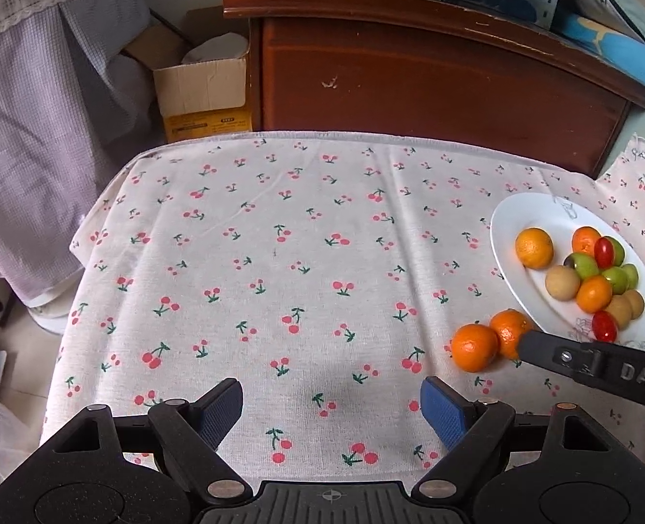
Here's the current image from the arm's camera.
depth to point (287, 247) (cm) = 26.1
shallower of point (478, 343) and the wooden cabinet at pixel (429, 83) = point (478, 343)
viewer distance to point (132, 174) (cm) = 31.6
